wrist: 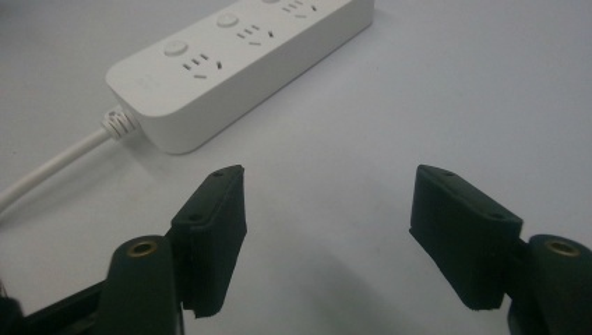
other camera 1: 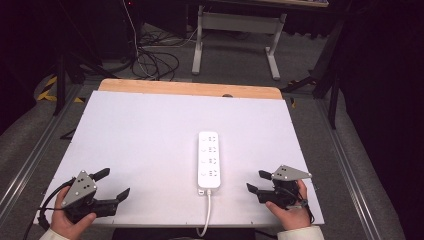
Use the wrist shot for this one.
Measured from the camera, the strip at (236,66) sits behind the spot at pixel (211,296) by 0.104m.
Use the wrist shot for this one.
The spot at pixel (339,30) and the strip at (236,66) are 0.091m apart.
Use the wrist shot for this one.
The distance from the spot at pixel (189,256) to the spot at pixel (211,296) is 0.011m.
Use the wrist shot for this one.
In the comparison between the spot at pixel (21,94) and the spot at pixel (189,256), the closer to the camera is the spot at pixel (189,256).
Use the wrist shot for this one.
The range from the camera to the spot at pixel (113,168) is 0.177m.
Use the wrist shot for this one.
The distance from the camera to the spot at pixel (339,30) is 0.221m.
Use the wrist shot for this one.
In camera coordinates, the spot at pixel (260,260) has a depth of 0.140m.
